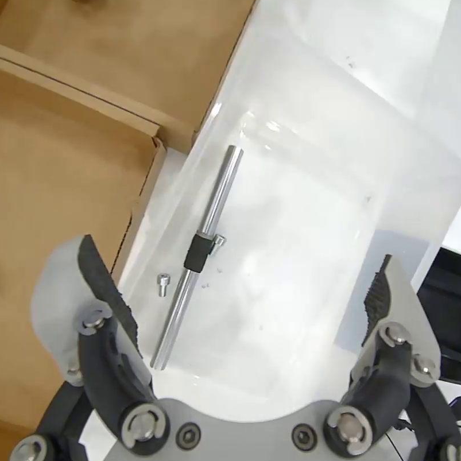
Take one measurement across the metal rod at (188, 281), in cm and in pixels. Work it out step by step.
Real size ~ 23.4 cm
Edge pixels: (155, 368), (240, 148)
Size in pixels = sqrt((240 - 155)**2 + (368 - 148)**2) = 236 px
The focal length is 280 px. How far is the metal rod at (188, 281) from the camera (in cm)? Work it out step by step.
Distance = focal length * real size / size in pixels = 280 * 23.4 / 236 = 27.8 cm
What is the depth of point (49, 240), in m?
0.244
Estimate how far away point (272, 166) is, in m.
0.279
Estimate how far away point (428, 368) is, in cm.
7.9
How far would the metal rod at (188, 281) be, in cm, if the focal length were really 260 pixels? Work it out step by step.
Distance = focal length * real size / size in pixels = 260 * 23.4 / 236 = 25.8 cm
